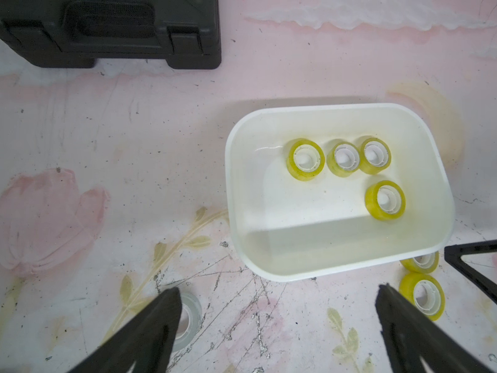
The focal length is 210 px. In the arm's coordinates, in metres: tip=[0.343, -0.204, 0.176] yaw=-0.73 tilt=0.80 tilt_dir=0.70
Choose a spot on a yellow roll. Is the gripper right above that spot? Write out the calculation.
Yellow roll: at (428, 303)
Spot straight below the gripper: (264, 279)
Gap right in the image ~ 0.205 m
Gap up in the image ~ -0.034 m
Image right, in the arm's axes = (cos(yaw), sin(yaw)) = (cos(-0.73), sin(-0.73)) = (0.745, -0.667)
Image up, in the arm's axes = (-sin(yaw), cos(yaw)) = (0.667, 0.745)
Move = gap right * image right + gap up * image up = 0.205 * (0.745, -0.667) + (-0.034) * (0.667, 0.745) = (0.130, -0.162) m
Target = tip + move = (0.343, -0.204) + (0.130, -0.162) = (0.473, -0.366) m
Distance to move = sqrt(0.130**2 + (-0.162)**2) = 0.208 m
Lined up (within 0.02 m)? 0.208 >= 0.02, so no
